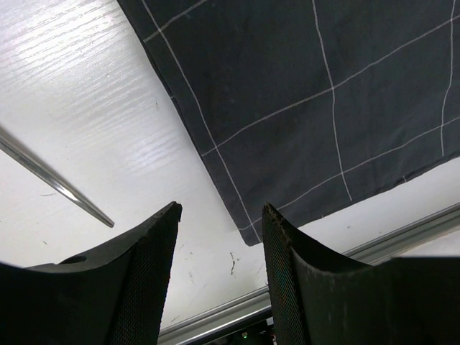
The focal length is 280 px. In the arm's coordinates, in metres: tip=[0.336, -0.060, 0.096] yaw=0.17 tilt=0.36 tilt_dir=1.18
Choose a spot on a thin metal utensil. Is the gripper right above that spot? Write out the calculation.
Thin metal utensil: pixel (50, 180)
Spot straight below the gripper: (202, 143)
Gap right in the picture ≈ -0.117 m
Gap up in the picture ≈ -0.026 m
Picture right, in the arm's axes = (cos(yaw), sin(yaw)) = (cos(0.17), sin(0.17)) = (0.986, 0.169)
Picture up, in the arm's axes = (-sin(yaw), cos(yaw)) = (-0.169, 0.986)
Move = gap right × picture right + gap up × picture up = -0.117 × (0.986, 0.169) + (-0.026) × (-0.169, 0.986) = (-0.111, -0.045) m
New position = tip + move = (0.336, -0.060) + (-0.111, -0.045) = (0.225, -0.105) m
Distance to move = √((-0.111)² + (-0.045)²) = 0.120 m
Lined up (within 0.02 m)? 0.120 ≥ 0.02, so no
